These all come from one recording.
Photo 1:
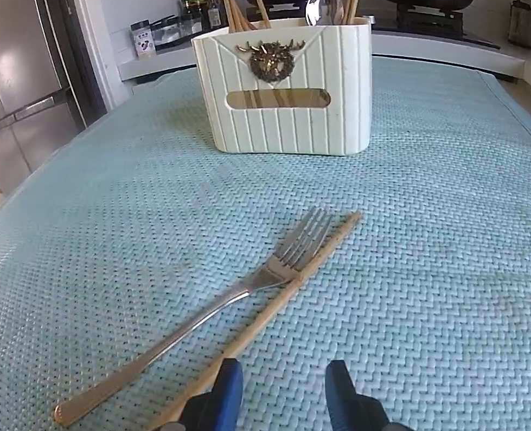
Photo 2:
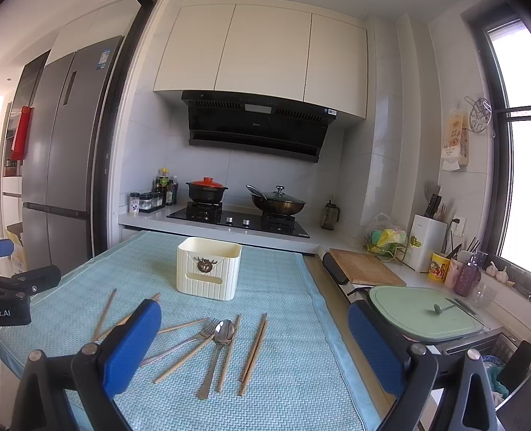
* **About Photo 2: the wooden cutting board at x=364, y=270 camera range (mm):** 723
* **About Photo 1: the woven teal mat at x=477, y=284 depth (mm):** 168
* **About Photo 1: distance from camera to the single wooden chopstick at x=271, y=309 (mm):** 173
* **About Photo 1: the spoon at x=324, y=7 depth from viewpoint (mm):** 309
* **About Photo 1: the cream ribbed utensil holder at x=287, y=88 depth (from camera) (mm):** 276
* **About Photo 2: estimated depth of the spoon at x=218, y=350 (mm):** 368
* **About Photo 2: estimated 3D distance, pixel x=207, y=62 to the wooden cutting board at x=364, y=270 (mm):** 1321
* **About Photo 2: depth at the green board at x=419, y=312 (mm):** 452
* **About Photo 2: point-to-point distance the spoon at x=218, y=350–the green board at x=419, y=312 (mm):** 505
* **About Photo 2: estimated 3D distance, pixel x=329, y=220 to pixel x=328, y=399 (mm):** 1285
